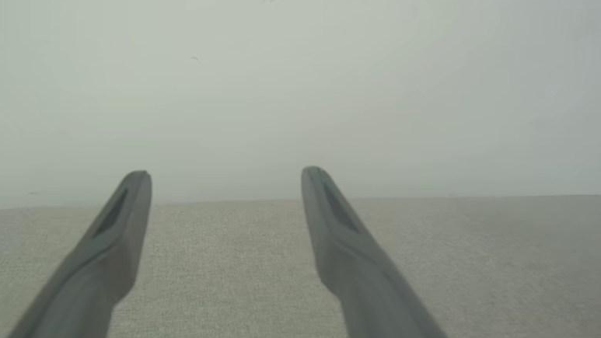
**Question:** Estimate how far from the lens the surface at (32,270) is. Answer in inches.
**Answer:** 13.1 inches

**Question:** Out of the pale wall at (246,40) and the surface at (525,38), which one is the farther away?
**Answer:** the surface at (525,38)

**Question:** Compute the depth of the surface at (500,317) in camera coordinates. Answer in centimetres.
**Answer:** 35.9 centimetres

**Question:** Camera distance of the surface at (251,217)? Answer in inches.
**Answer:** 18.5 inches

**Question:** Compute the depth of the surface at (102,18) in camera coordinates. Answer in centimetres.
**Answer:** 49.8 centimetres

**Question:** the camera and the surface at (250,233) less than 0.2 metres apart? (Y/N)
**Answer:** N

